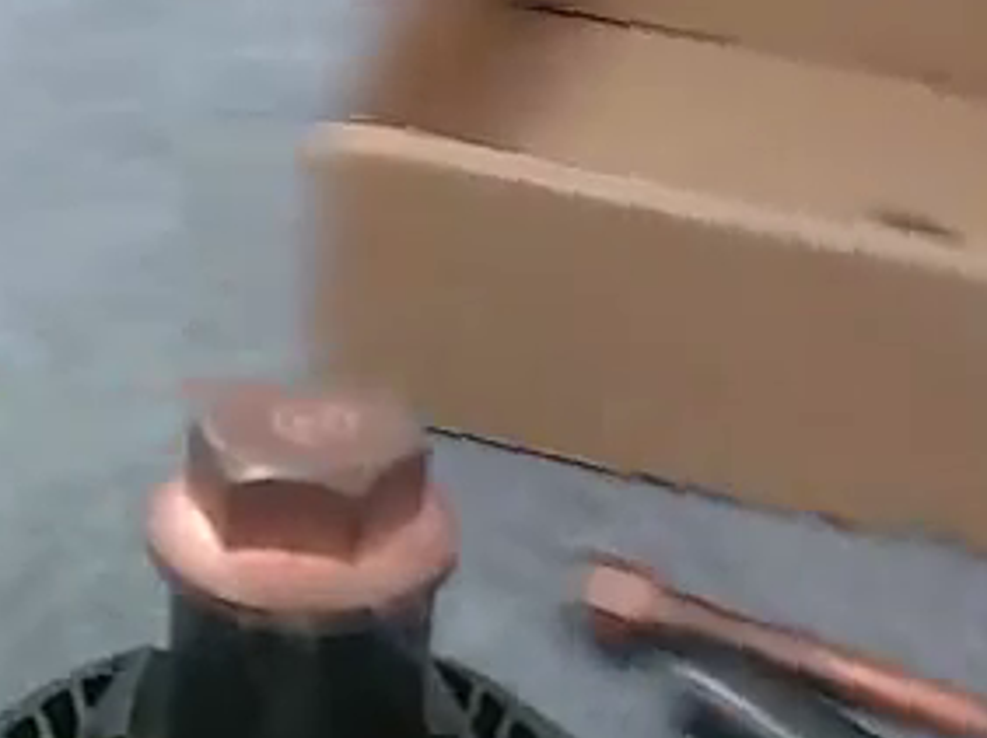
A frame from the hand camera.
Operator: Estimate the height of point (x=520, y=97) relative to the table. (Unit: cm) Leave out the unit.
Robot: 0.0
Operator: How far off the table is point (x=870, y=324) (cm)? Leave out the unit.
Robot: 5.2
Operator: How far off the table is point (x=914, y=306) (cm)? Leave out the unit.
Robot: 5.8
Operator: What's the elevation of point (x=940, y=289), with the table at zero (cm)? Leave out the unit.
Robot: 6.3
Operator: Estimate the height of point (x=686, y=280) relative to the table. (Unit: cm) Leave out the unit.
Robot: 5.3
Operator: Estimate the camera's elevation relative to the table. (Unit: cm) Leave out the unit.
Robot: 23.3
